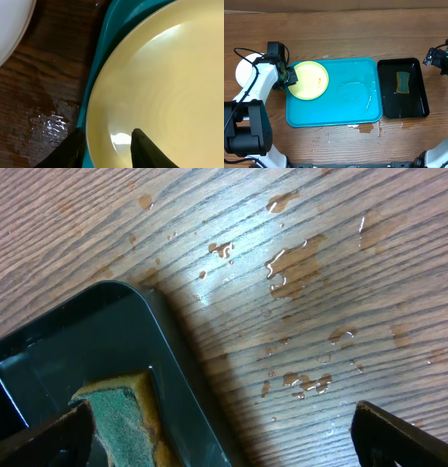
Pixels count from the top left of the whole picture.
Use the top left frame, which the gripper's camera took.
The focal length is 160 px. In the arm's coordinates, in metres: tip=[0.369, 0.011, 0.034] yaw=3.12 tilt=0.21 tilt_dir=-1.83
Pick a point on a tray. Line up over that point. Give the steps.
Tray: at (115, 28)
Where the gripper would land: (105, 110)
Offset right in the image ≈ 0.007 m
Offset up in the image ≈ 0.062 m
Image right, in the arm's axes = (cos(yaw), sin(yaw)) = (cos(3.12), sin(3.12)) = (-1.000, 0.022)
Image up, in the arm's axes = (-sin(yaw), cos(yaw)) = (-0.022, -1.000)
Move = offset right × image right + offset up × image up = 0.007 × (-1.000, 0.022) + 0.062 × (-0.022, -1.000) = (-0.008, -0.062) m
Goal = tip + move = (0.369, 0.011) + (-0.008, -0.062) = (0.361, -0.051) m
Length of the move = √((-0.008)² + (-0.062)²) = 0.063 m
Lined up before moving (within 0.02 m)? 0.063 ≥ 0.02, so no
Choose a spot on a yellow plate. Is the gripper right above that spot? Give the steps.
Yellow plate: at (182, 73)
Where the gripper would land: (105, 110)
Offset right in the image ≈ 0.061 m
Offset up in the image ≈ 0.029 m
Image right, in the arm's axes = (cos(yaw), sin(yaw)) = (cos(3.12), sin(3.12)) = (-1.000, 0.022)
Image up, in the arm's axes = (-sin(yaw), cos(yaw)) = (-0.022, -1.000)
Move = offset right × image right + offset up × image up = 0.061 × (-1.000, 0.022) + 0.029 × (-0.022, -1.000) = (-0.062, -0.028) m
Goal = tip + move = (0.369, 0.011) + (-0.062, -0.028) = (0.307, -0.017) m
Length of the move = √((-0.062)² + (-0.028)²) = 0.068 m
Lined up (within 0.02 m)? 0.068 ≥ 0.02, so no
